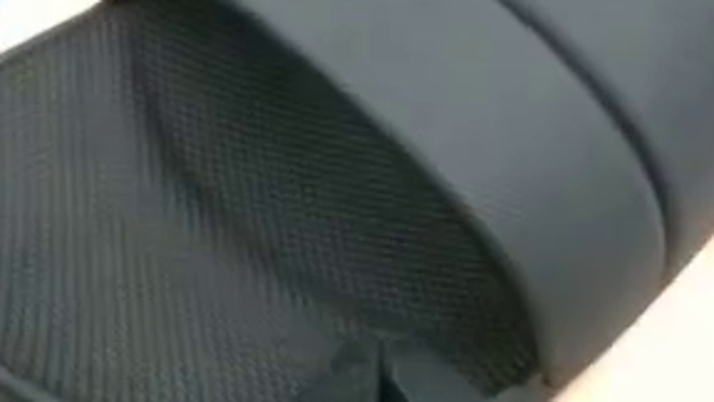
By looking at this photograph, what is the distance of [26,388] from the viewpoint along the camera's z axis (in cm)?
9.9

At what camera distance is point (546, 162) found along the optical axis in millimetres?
109

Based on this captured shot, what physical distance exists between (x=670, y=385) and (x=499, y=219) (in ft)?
0.20

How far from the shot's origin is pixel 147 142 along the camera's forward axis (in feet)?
0.42

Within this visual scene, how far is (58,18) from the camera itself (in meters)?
0.17

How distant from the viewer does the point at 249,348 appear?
0.373 ft

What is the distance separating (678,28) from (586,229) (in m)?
0.03

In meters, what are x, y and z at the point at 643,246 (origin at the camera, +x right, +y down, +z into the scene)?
(0.041, 0.007, 0.119)

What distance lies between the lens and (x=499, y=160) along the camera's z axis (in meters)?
0.11

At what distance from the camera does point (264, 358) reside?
11.3 cm

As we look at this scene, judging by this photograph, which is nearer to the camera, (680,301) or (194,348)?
(194,348)

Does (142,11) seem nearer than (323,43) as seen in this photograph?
No

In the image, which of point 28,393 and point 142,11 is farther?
point 142,11

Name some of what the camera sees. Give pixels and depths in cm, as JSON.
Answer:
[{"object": "wide ribbed strap", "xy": [564, 21], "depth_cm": 11.2}]

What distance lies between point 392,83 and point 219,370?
0.05 meters

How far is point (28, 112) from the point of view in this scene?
4.88 inches

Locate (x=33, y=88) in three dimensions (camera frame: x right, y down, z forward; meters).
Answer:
(-0.053, -0.018, 0.127)

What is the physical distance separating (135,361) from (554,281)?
2.28 inches
